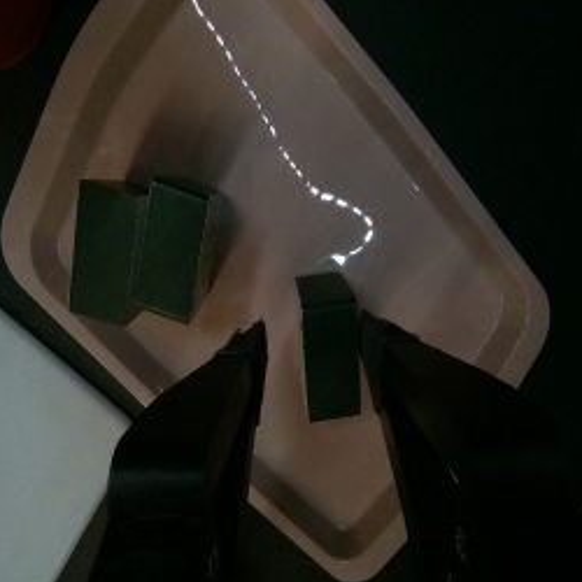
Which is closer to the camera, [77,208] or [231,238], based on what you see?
[77,208]

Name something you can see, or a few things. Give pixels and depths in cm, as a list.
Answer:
- pink tray (438, 206): 16.7 cm

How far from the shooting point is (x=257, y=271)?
0.168m

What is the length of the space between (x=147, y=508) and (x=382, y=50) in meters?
0.156

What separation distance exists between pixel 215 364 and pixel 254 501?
0.093m

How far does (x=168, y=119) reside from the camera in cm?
15.7

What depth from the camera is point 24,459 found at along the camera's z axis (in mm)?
176

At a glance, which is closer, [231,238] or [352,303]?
[352,303]

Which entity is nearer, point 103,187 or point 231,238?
point 103,187

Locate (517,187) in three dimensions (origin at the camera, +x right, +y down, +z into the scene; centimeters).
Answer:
(10.7, -3.6, 16.9)

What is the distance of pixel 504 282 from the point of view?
171 millimetres

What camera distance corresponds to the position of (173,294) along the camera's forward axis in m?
0.132

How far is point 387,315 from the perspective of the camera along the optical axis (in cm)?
17.4

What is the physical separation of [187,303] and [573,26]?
0.189 meters

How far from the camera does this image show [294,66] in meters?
0.156

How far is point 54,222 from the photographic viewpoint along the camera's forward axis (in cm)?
15.8

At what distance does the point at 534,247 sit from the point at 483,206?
0.036 metres

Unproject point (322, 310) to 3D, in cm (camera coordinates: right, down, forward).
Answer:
(1.1, 0.5, 13.3)
